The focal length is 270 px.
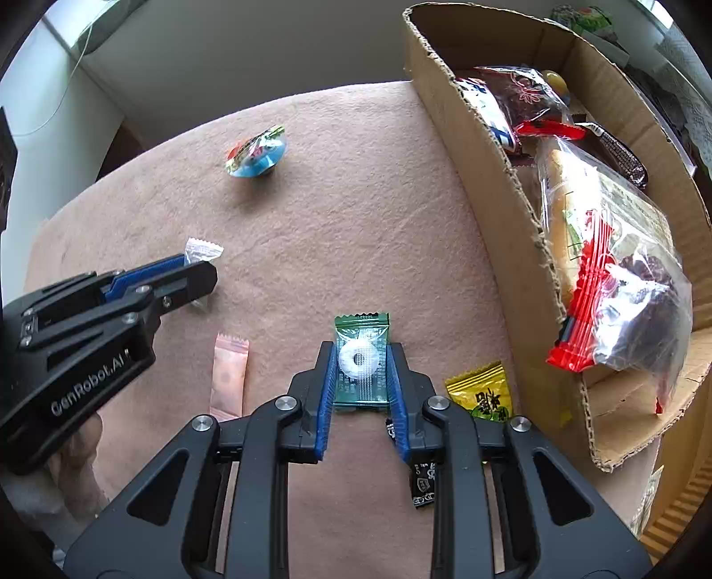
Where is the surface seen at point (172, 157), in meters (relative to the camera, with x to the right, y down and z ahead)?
(-0.153, -0.102, 0.172)

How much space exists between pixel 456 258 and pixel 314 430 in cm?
10.1

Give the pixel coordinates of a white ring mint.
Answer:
[361,356]

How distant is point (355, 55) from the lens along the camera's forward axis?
0.468 m

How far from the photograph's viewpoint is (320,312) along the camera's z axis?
0.430 feet

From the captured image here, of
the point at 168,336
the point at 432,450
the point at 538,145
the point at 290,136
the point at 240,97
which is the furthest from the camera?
the point at 240,97

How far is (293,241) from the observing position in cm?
14.1

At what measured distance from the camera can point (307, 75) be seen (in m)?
0.514

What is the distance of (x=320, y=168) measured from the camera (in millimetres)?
150

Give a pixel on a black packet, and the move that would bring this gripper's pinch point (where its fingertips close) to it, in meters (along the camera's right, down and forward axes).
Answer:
(423, 483), offset (0.029, 0.057, -0.030)

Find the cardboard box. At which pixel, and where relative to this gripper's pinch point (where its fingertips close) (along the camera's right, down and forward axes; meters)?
(503,178), offset (0.047, -0.070, -0.053)

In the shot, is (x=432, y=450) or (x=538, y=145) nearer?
(x=432, y=450)

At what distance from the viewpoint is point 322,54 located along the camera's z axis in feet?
1.496

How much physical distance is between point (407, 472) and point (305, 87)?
0.739m

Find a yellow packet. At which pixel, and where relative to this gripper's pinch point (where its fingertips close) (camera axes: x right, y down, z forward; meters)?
(483, 394), offset (0.056, 0.015, -0.021)

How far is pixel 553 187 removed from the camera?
0.322ft

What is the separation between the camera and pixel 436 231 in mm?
134

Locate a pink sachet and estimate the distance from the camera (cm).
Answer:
(228, 379), 12.6 cm

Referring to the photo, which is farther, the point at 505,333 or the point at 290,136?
the point at 290,136

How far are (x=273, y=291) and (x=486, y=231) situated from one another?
0.109 meters

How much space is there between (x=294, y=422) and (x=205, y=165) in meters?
0.179

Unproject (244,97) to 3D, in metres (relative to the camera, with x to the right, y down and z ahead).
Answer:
(-0.285, -0.467, 0.540)
